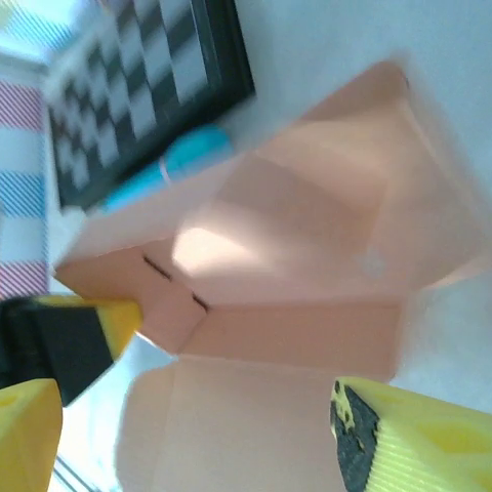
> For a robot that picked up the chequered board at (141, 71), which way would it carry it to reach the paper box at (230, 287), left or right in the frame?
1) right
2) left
1
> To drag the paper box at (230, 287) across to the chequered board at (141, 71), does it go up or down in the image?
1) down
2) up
2
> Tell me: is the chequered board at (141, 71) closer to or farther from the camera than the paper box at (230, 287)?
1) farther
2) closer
1
